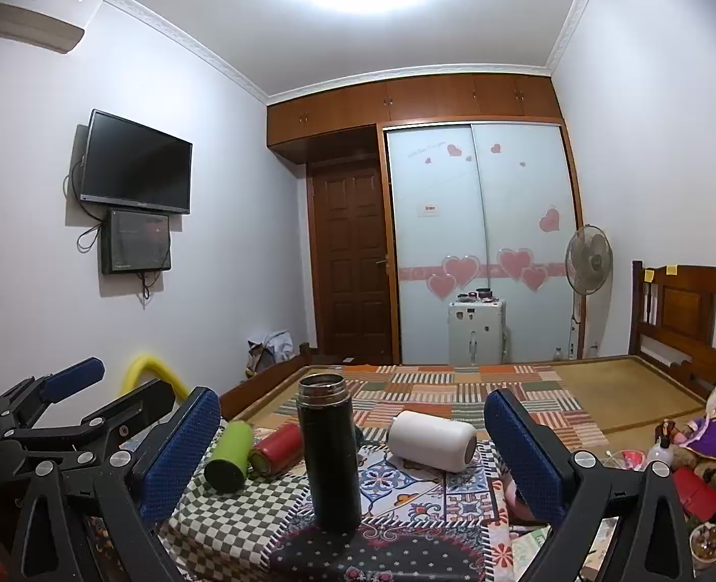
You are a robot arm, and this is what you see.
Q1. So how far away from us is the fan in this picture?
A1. 1.56 metres or so.

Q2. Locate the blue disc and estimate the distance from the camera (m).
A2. There isn't a blue disc in this view.

